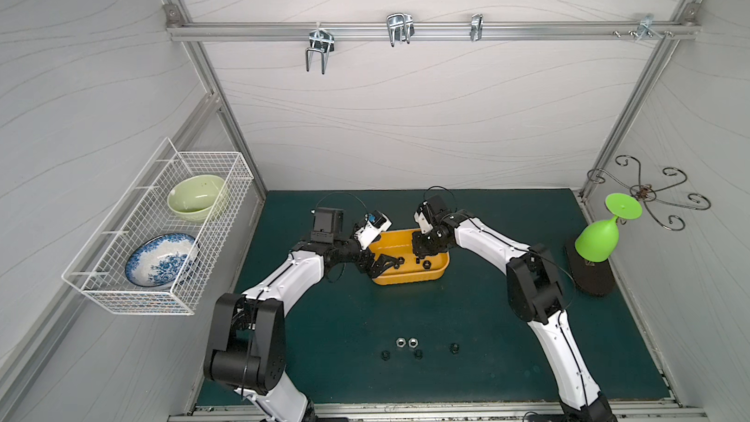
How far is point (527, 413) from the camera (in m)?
0.744
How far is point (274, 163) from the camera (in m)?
1.168
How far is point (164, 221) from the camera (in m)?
0.729
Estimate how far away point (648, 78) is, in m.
0.914
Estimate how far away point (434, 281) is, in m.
0.996
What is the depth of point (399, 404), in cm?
81.3
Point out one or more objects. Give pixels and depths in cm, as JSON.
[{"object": "black cylinder stand", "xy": [602, 278], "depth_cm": 99.8}, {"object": "white wire basket", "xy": [160, 247], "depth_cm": 64.9}, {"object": "metal double hook", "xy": [320, 40], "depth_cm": 79.7}, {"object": "aluminium top rail", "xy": [606, 30], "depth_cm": 81.1}, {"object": "metal clip hook", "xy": [401, 27], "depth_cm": 77.1}, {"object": "metal bracket hook", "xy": [646, 26], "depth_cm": 78.0}]
